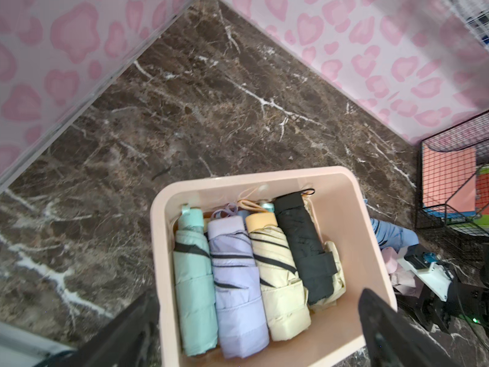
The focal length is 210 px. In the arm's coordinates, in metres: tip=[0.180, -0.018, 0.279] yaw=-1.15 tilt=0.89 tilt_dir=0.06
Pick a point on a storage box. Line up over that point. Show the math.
Storage box: at (333, 338)
Where the gripper would land: (199, 276)
Gap right in the picture ≈ 0.171 m
Gap up in the picture ≈ -0.071 m
Picture right, in the arm's axes = (cos(yaw), sin(yaw)) = (cos(-1.15), sin(-1.15)) = (0.408, -0.913)
Picture up, in the arm's axes = (-sin(yaw), cos(yaw)) = (0.913, 0.408)
Move = gap right × picture right + gap up × picture up = 0.171 × (0.408, -0.913) + (-0.071) × (0.913, 0.408) = (0.005, -0.185) m
Target = tip + move = (0.180, -0.018) + (0.005, -0.185) = (0.185, -0.203) m
Length of the move = √(0.005² + (-0.185)²) = 0.185 m
Lined up already (within 0.02 m)? 0.185 ≥ 0.02, so no
